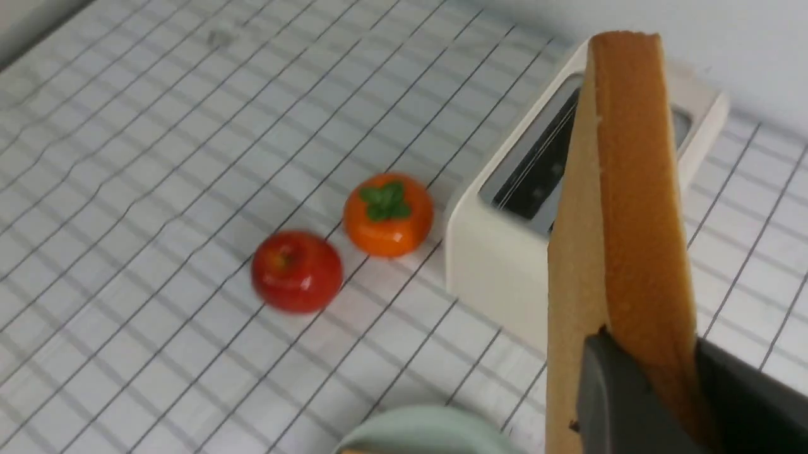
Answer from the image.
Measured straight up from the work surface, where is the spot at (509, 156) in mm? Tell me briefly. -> It's 159 mm up.
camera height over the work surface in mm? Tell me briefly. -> It's 495 mm up.
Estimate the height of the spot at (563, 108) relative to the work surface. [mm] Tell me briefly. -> Its height is 155 mm.
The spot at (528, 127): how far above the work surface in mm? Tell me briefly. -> It's 160 mm up.
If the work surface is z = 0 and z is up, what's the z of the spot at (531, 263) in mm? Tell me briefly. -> It's 159 mm up.
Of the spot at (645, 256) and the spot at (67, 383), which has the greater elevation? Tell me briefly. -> The spot at (645, 256) is higher.
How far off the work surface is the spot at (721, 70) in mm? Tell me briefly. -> It's 36 mm up.
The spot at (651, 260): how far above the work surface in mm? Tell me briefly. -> It's 388 mm up.
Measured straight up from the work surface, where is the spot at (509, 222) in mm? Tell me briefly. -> Its height is 163 mm.
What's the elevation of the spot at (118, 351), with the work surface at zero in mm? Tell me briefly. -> Its height is 0 mm.
